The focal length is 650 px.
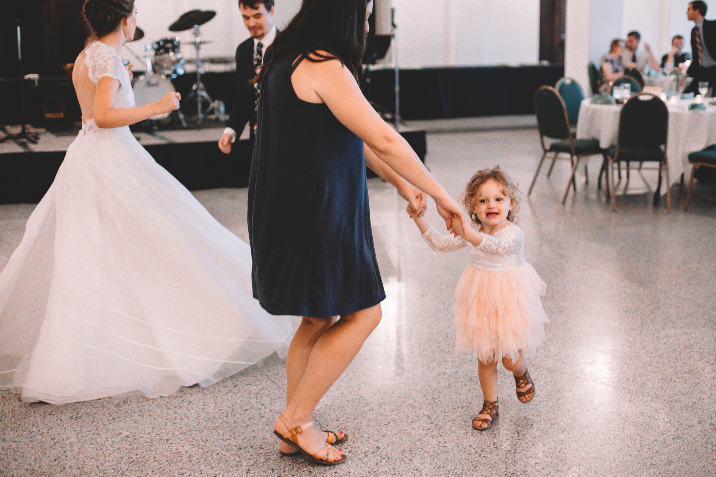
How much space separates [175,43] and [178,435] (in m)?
7.28

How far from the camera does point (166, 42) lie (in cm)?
843

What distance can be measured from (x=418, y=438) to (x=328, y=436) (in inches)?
11.3

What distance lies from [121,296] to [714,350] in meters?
2.36

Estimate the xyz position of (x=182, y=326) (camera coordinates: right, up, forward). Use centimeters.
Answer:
(-65, -33, 242)

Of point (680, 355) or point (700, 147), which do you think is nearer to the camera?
point (680, 355)

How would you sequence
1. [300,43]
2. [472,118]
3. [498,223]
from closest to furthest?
[300,43] < [498,223] < [472,118]

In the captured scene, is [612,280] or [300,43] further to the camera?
[612,280]

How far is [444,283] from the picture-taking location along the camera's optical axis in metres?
3.59

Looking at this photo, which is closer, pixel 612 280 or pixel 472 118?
pixel 612 280

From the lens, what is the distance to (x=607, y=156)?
5719 millimetres

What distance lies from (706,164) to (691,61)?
3036mm

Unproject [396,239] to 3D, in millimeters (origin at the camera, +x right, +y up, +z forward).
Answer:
(267, -8, 4520)

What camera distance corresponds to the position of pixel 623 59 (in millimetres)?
8953

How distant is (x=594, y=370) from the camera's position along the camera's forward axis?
8.29 feet

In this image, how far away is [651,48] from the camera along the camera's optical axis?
1388 centimetres

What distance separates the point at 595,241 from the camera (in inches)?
172

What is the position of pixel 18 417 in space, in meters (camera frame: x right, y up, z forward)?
(-1.17, -0.61, 2.24)

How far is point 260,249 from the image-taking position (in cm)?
175

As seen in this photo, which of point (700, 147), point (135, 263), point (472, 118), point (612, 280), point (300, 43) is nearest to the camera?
point (300, 43)

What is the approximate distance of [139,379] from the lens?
2346mm

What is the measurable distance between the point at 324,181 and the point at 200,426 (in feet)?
3.37

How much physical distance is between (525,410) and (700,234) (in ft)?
9.52
